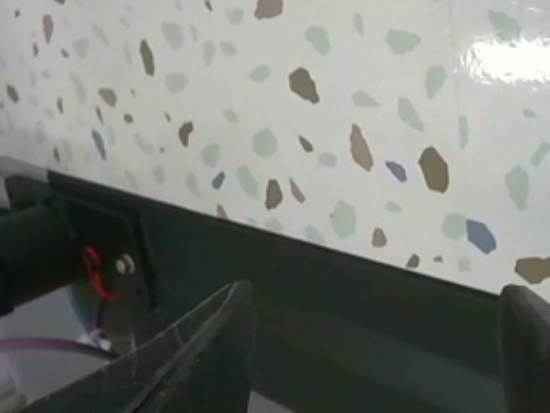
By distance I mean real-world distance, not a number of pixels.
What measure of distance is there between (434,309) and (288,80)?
0.402 ft

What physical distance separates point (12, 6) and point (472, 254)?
15.30 inches

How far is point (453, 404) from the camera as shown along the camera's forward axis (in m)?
0.327

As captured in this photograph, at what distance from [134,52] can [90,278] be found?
198mm

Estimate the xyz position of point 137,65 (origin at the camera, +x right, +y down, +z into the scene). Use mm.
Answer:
(-76, -80, 442)

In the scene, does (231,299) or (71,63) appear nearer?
(231,299)

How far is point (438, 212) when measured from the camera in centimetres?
30.2

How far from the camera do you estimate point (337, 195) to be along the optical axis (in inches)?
13.64

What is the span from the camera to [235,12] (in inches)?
14.10

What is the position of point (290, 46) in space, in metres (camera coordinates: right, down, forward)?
(0.008, -0.071, 0.337)

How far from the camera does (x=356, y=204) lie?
0.339 meters

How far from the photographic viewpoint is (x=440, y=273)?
31.3cm

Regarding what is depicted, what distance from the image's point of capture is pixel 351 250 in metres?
0.353

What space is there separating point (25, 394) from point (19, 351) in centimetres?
8.0

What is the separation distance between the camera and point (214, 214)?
43.6 cm

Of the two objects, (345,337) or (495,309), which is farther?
(345,337)

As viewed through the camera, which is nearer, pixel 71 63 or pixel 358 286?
pixel 358 286

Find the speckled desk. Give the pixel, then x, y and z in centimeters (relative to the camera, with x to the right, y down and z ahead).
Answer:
[332, 31], at (2.4, -7.3, 31.4)
